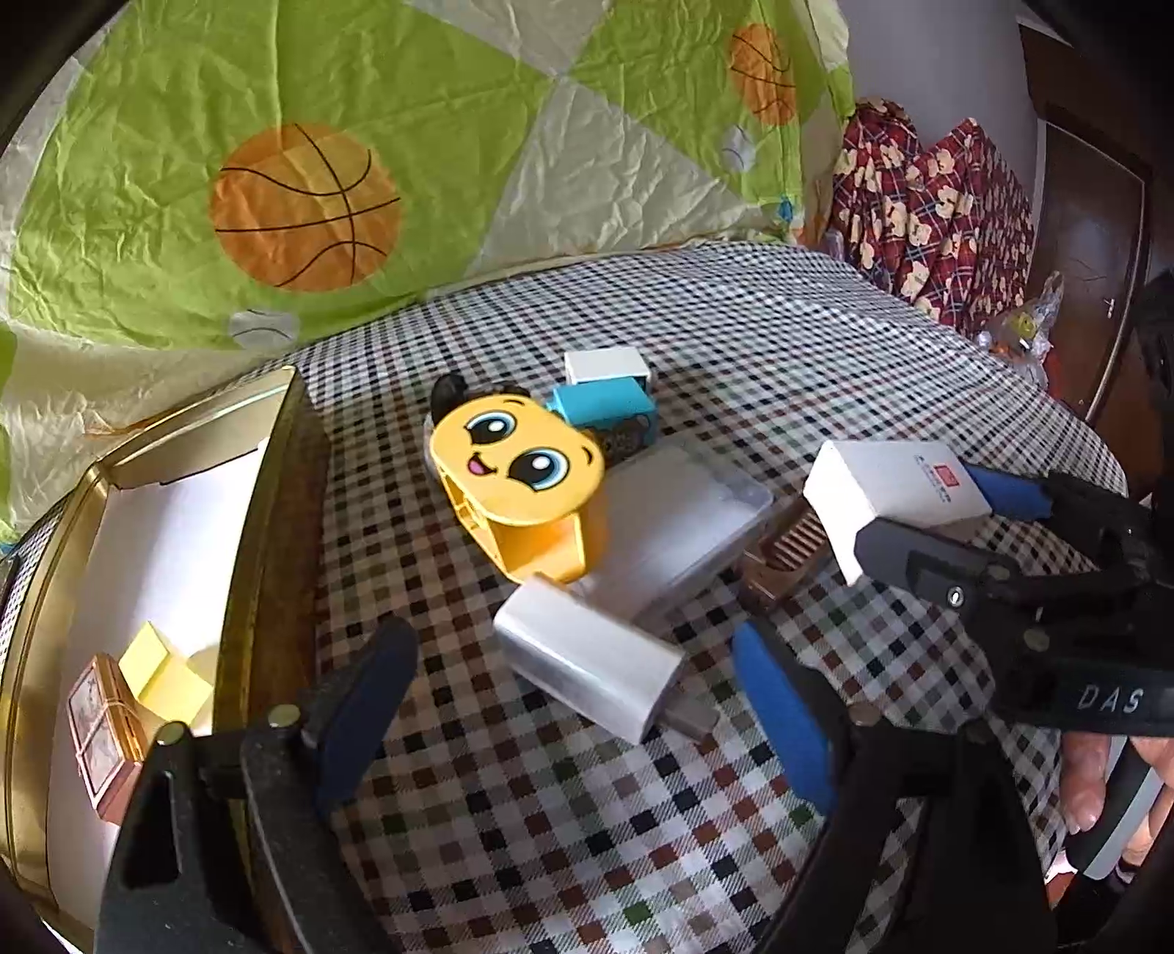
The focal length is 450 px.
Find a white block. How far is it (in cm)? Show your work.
Position in the image: (606, 365)
Opposite edges: (564, 361), (650, 370)
Span in the image = sqrt((650 - 564)**2 + (370 - 361)**2) = 86 px
Real span ~ 4.3 cm
Distance = focal length * real span / span in the image = 450 * 4.3 / 86 = 22.5 cm
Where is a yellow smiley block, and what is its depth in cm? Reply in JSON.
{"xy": [514, 478], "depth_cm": 12.0}
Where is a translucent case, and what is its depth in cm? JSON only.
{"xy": [676, 529], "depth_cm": 14.7}
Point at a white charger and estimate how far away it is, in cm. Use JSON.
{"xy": [595, 661], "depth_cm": 10.2}
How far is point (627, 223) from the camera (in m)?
0.409
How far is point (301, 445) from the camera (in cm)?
18.5
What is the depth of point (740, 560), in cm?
14.9
